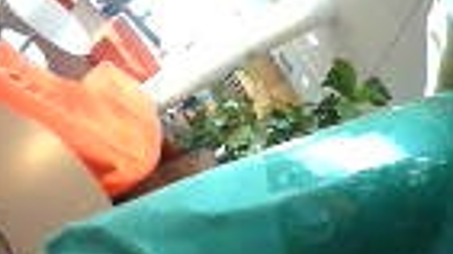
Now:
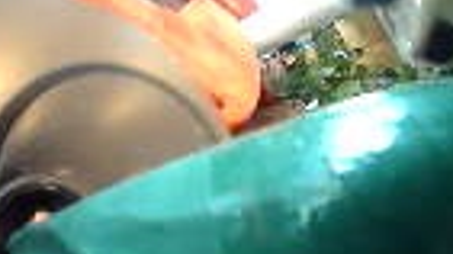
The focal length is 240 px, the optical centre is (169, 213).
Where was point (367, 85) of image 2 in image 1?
[258, 128]
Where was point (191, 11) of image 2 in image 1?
[93, 79]
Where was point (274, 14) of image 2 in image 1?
[177, 72]
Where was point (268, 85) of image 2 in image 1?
[171, 139]
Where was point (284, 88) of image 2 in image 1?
[187, 140]
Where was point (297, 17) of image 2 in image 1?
[194, 75]
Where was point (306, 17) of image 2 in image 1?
[203, 74]
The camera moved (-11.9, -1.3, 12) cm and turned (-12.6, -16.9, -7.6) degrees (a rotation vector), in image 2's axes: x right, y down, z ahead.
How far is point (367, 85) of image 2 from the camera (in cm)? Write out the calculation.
Match in image 1: (258, 128)
Lens distortion: too large to triangulate
Depth by eye ≈ 166.2 cm
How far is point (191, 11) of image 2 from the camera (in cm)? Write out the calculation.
Match in image 1: (93, 79)
Lens distortion: too large to triangulate
Depth by eye ≈ 180.6 cm
